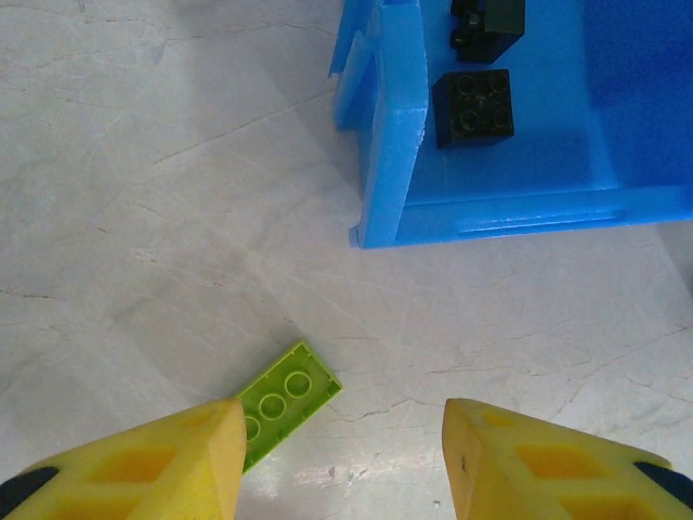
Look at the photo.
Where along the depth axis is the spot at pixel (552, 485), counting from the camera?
about 58 millimeters
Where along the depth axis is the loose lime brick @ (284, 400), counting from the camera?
about 202 millimeters
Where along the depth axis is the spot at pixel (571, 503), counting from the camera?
about 57 millimeters
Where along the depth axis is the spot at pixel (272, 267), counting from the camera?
about 213 millimeters
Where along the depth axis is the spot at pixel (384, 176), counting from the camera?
about 128 millimeters
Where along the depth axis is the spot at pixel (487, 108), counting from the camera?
about 201 millimeters
